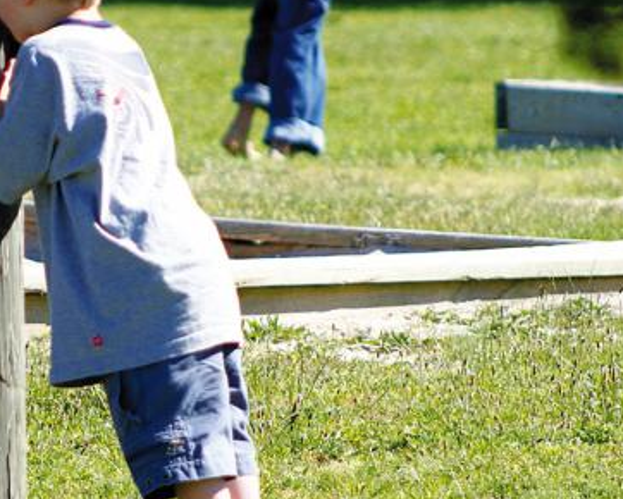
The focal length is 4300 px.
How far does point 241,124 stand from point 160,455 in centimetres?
1241

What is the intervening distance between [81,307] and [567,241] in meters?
6.36

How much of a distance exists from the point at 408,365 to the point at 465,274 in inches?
52.7

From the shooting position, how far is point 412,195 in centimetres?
1725

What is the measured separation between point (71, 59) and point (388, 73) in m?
21.4

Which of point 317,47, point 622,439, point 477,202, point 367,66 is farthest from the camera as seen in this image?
point 367,66

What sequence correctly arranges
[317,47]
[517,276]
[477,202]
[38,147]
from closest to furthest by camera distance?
1. [38,147]
2. [517,276]
3. [477,202]
4. [317,47]

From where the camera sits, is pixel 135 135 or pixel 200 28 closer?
pixel 135 135

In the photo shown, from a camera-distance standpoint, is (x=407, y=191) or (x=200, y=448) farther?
(x=407, y=191)

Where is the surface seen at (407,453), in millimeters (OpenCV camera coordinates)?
(223, 477, 10077)

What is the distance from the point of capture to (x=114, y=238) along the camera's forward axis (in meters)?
7.73

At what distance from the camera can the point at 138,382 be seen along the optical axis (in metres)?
7.85

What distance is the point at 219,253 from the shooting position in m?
8.03

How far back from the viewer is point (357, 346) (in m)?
12.0

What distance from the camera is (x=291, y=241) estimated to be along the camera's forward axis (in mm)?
14737

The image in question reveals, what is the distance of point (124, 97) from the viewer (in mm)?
7852

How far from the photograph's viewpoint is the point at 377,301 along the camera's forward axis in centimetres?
1272

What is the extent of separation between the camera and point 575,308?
41.1 feet

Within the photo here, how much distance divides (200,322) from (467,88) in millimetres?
19489

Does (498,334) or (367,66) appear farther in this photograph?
(367,66)

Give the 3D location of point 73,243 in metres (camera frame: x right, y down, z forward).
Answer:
(-0.43, -0.01, 7.83)

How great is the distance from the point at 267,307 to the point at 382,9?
27182mm

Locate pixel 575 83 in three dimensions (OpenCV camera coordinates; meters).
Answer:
(1.37, -0.86, 22.36)
